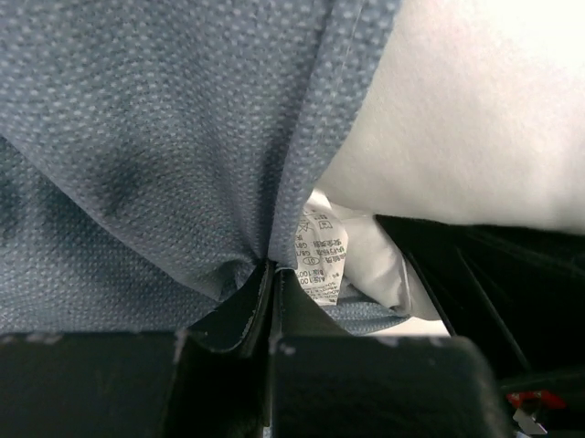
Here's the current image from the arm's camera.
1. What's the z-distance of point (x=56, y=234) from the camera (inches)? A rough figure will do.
5 inches.
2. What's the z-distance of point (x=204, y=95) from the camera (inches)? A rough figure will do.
4 inches.
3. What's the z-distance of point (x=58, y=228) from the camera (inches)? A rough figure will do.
5 inches.
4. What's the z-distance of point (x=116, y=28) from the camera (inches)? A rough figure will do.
3 inches.
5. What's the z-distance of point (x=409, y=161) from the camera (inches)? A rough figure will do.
5 inches.
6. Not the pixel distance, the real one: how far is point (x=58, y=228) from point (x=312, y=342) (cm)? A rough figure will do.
11 centimetres.
